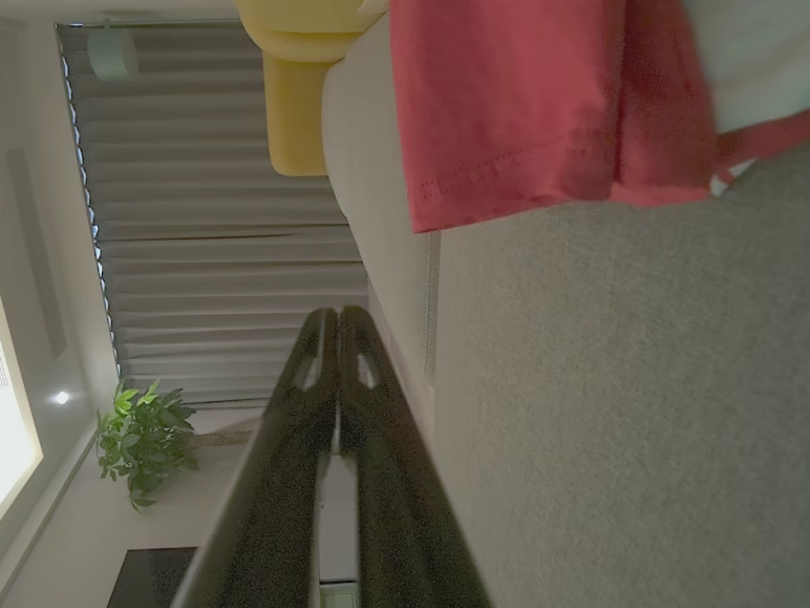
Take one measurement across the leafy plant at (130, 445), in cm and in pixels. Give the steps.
Physical span ≈ 60.9 cm
Opposite edges: (97, 447), (188, 444)
Apparent span = √((188 − 97)² + (447 − 444)²) = 91 px
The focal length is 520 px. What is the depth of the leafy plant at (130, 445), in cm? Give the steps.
Depth = focal length × physical span / apparent span = 520 × 60.9 / 91 = 348.0 cm
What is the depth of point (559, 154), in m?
0.132
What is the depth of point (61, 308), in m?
4.063
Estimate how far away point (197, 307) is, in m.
4.168
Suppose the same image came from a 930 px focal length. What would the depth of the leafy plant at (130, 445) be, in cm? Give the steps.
Depth = focal length × physical span / apparent span = 930 × 60.9 / 91 = 622.4 cm
